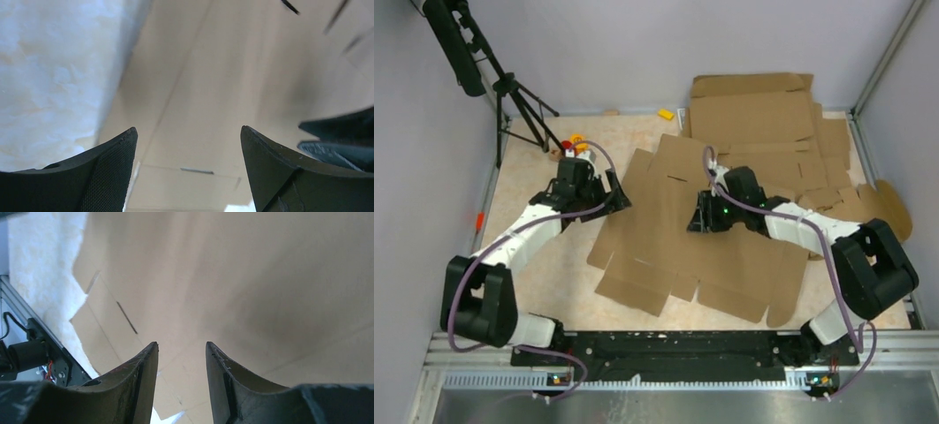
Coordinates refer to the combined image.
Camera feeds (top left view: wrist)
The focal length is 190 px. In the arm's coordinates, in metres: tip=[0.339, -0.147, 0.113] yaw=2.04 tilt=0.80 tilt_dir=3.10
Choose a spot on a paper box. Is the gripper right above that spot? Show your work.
Paper box: at (207, 88)
Spot straight below the gripper: (154, 107)
Offset right in the picture ≈ 0.075 m
Offset up in the picture ≈ 0.020 m
Picture right, in the arm's axes = (cos(yaw), sin(yaw)) = (cos(2.04), sin(2.04)) = (-0.452, 0.892)
Picture up, in the arm's axes = (-sin(yaw), cos(yaw)) = (-0.892, -0.452)
Move = offset right × picture right + offset up × picture up = 0.075 × (-0.452, 0.892) + 0.020 × (-0.892, -0.452) = (-0.052, 0.058) m
Goal = tip + move = (0.339, -0.147) + (-0.052, 0.058) = (0.287, -0.089) m
Distance to move = √((-0.052)² + 0.058²) = 0.078 m
Lined up (within 0.02 m)? 0.078 ≥ 0.02, so no
